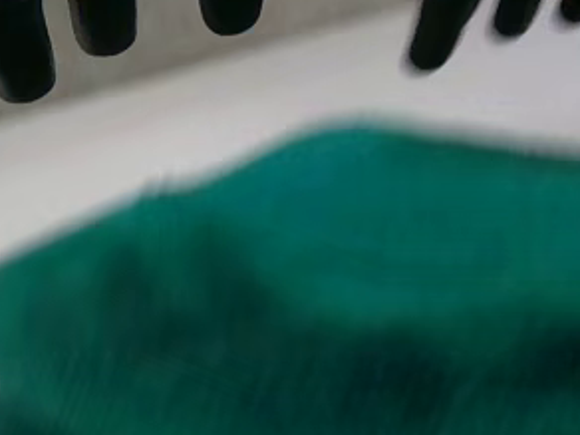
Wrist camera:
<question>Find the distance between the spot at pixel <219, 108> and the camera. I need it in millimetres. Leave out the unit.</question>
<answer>621</answer>
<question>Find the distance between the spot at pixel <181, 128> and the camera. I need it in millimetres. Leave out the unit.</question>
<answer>587</answer>
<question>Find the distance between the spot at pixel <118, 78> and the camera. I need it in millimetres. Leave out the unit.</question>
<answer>687</answer>
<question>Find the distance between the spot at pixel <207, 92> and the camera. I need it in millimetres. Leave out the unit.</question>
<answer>668</answer>
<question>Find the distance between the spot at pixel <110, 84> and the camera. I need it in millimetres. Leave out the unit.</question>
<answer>686</answer>
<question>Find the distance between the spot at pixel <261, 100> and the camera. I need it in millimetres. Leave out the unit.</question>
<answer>622</answer>
